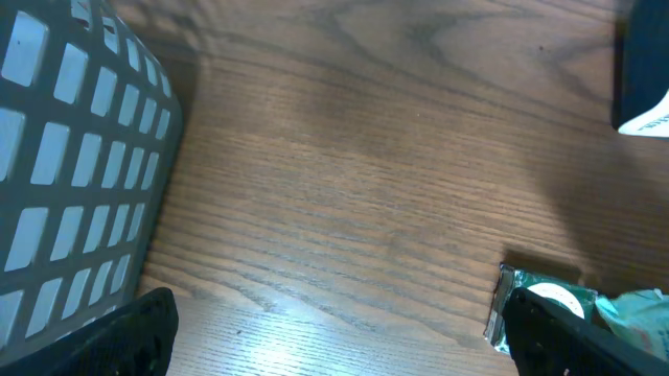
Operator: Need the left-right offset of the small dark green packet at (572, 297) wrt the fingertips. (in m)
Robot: Right by 0.174 metres
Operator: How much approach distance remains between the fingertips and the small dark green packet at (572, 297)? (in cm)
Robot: ~11.7 centimetres
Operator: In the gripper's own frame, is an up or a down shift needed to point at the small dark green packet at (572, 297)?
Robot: Down
